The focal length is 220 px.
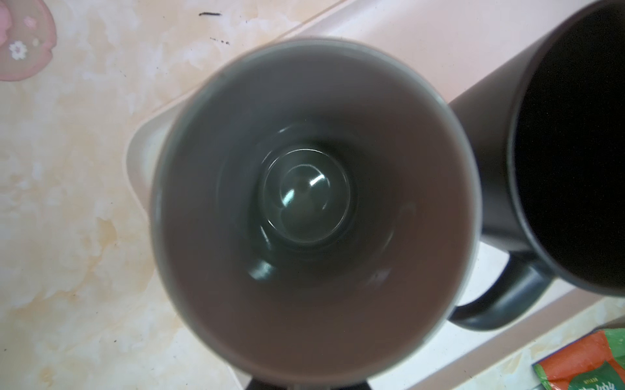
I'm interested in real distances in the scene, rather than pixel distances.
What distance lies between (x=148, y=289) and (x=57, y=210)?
87 mm

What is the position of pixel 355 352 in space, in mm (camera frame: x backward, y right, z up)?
(-65, 14, -45)

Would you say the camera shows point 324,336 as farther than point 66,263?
No

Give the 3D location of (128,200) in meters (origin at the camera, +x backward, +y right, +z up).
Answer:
(-0.164, -0.135, -0.006)

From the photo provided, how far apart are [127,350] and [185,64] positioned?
208 millimetres

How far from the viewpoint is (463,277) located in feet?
0.20

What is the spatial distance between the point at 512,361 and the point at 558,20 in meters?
0.25

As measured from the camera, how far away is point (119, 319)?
16.6cm

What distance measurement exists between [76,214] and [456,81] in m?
0.30

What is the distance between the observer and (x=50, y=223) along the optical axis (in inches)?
6.39

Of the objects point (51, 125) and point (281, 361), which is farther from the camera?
point (51, 125)

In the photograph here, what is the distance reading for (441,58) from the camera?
16.4 cm

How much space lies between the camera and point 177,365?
0.552 feet

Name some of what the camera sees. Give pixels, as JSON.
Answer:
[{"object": "tall grey cup", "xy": [314, 208]}]

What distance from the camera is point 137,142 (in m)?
0.16

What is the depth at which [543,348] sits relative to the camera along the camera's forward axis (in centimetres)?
17.8

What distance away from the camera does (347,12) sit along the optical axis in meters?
0.16
